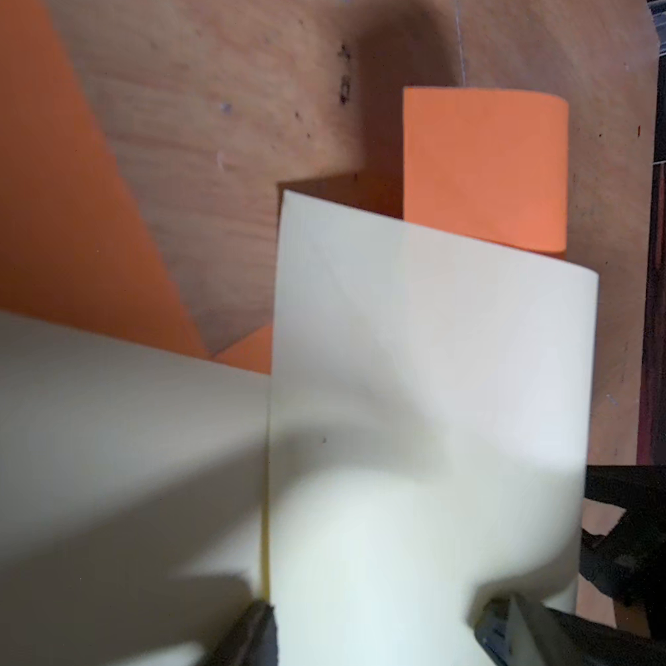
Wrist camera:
**Question:** Starting from the middle of the photo, should the arm slide right or left to touch the orange paper at 487,141?
**Answer:** right

**Question:** Would a small pan to the left move the orange paper at 487,141 closer to the edge of the picture?
**Answer:** yes

